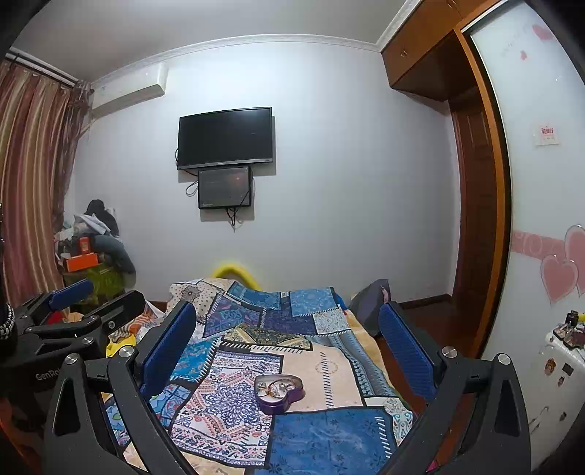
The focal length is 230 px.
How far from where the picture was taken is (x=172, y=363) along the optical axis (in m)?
0.087

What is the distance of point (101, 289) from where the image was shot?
128.3 centimetres

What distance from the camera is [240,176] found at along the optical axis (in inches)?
59.98

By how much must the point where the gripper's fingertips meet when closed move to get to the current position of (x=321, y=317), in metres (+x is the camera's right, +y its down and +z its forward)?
(0.145, 0.263, 0.727)

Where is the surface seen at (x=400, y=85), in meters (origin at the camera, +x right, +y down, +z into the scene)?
(1.006, -1.369, 1.432)

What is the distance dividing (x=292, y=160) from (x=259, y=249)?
702 millimetres

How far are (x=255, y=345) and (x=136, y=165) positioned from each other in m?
1.792

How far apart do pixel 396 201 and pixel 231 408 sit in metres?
1.789

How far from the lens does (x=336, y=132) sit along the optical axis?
5.144 feet

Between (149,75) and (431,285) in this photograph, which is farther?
(431,285)

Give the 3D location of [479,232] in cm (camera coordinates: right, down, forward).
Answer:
(162.9, -8.1, 137.1)

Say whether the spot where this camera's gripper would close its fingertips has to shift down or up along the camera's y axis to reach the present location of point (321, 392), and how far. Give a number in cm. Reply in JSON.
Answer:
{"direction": "down", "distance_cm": 26.6}

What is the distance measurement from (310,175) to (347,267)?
0.764 m

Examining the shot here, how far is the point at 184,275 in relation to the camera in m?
1.681

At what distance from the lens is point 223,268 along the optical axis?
1662 millimetres

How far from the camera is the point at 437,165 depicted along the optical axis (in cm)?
162.9

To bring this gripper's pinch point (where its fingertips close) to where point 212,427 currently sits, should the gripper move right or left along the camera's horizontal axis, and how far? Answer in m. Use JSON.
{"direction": "left", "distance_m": 0.122}

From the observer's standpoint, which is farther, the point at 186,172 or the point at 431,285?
the point at 431,285

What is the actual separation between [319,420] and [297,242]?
55.76 inches

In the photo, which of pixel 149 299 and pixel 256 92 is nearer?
pixel 256 92

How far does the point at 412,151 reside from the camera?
160.6 centimetres

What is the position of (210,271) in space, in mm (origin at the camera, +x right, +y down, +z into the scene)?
(-581, 232, 1687)

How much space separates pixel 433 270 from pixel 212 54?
2.837 metres

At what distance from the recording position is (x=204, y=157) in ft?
4.883

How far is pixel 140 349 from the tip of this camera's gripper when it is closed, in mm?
84
